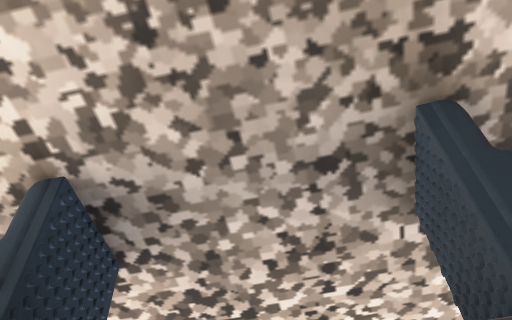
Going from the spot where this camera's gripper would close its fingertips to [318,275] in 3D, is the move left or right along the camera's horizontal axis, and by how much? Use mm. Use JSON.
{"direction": "right", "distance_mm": 22}

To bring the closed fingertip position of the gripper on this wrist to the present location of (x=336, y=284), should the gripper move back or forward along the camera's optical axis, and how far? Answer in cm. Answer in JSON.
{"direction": "forward", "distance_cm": 2.7}

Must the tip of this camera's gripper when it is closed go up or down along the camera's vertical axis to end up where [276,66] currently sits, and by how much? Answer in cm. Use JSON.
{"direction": "up", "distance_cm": 3.1}

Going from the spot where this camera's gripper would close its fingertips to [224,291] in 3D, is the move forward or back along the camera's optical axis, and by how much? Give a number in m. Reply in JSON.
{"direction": "forward", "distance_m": 0.026}

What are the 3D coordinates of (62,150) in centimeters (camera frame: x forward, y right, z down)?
(11.9, -4.9, -0.2)

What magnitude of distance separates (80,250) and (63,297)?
0.049 feet

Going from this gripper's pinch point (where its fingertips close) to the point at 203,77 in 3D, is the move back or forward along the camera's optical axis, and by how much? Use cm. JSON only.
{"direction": "back", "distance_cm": 2.3}

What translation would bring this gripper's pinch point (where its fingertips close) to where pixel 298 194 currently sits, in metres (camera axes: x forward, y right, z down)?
(0.001, 0.014, 0.000)

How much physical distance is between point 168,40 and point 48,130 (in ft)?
0.128

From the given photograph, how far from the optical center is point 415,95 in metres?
0.114

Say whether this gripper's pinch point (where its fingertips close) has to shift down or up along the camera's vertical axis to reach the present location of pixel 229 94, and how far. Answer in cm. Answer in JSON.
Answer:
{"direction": "up", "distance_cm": 2.5}

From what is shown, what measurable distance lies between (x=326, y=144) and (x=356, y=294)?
0.066 meters

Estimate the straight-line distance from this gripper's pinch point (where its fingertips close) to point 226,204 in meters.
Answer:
0.008

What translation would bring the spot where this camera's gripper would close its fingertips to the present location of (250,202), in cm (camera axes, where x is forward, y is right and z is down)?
(0.2, 0.0, 0.2)

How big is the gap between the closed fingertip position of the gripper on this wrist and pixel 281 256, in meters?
0.028

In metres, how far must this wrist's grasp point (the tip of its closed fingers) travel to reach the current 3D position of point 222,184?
0.008

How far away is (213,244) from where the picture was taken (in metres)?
0.143

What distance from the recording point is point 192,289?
15.6 centimetres

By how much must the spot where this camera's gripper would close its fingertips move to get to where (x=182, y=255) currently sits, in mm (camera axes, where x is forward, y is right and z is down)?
(14, -21, 20)

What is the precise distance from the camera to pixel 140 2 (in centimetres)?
9.7
